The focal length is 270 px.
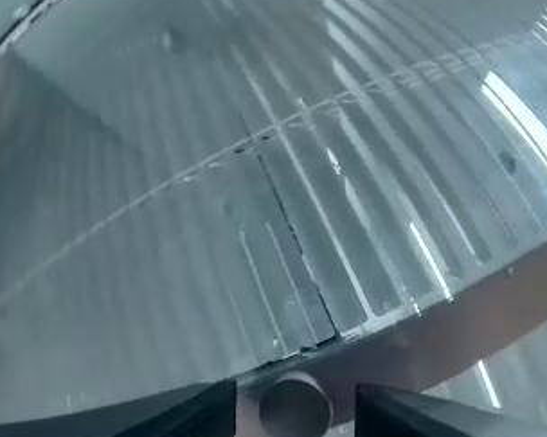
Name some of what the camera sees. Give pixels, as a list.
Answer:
- small round knob [295, 410]

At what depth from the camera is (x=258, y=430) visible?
0.106 meters

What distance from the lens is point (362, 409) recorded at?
0.072m

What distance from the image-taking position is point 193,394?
7.6cm

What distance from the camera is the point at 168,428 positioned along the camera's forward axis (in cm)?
5.4

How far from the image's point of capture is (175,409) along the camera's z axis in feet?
0.210

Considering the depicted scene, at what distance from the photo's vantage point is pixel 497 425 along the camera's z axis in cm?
3.9

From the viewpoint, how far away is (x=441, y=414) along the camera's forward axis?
0.050 meters
